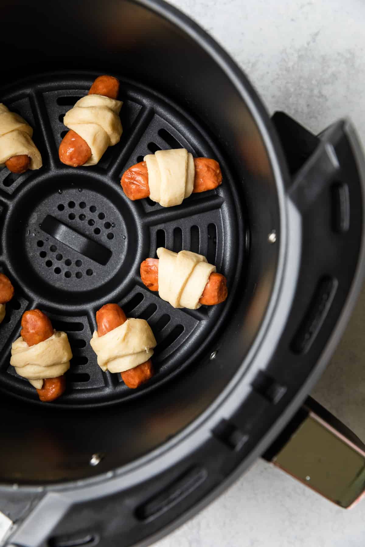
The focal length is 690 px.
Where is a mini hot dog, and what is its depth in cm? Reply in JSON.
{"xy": [200, 178], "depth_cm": 36.7}
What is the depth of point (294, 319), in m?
0.292
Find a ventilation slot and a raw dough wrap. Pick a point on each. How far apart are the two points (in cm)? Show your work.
Ventilation slot: at (212, 244), depth ≈ 38.6 cm
Raw dough wrap: at (95, 123), depth ≈ 36.1 cm
Gap across the image ≈ 8.8 cm
Depth gap = 38.6 − 36.1 = 2.5 cm
Total distance = √(gap across the image² + depth gap²) = √(8.8² + 2.5²) = 9.1 cm
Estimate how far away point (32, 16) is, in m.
0.343
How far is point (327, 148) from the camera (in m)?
0.287
